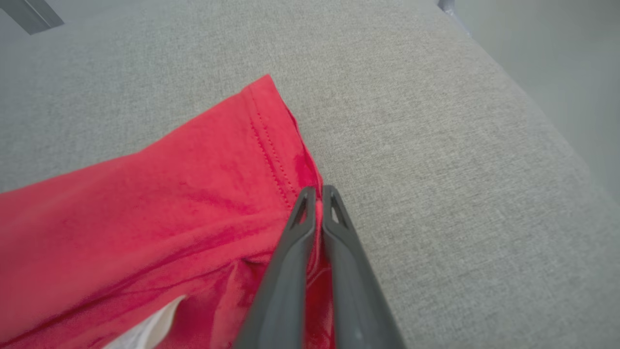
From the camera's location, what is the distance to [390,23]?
0.669ft

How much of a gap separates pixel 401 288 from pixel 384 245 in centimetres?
2.0

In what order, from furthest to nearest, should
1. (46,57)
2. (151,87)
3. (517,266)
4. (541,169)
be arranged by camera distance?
(46,57) > (151,87) > (541,169) > (517,266)

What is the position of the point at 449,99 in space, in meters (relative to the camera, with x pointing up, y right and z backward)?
(0.051, 0.094, -0.162)

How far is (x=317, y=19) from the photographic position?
207 mm

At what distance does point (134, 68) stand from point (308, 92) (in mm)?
138

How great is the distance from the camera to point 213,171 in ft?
0.445

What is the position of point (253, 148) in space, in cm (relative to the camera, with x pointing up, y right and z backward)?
(1.5, -3.3, -14.1)

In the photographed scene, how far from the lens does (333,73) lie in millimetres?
174

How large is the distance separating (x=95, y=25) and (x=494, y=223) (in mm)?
356

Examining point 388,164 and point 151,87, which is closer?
point 388,164

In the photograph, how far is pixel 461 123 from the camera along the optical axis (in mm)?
152

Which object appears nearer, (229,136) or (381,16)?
(229,136)

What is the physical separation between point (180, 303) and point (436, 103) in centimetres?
18.8

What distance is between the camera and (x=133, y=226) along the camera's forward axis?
123 mm

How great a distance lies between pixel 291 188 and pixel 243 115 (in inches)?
2.23

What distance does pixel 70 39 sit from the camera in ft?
0.678

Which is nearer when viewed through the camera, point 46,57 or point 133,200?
point 133,200

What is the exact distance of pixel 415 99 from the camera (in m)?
0.162

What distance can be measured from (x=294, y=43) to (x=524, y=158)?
0.178 metres

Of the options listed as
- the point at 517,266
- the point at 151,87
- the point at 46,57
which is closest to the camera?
the point at 517,266

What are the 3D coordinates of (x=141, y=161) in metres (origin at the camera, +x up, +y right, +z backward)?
(0.008, -0.096, -0.135)

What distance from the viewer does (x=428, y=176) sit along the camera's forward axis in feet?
0.445
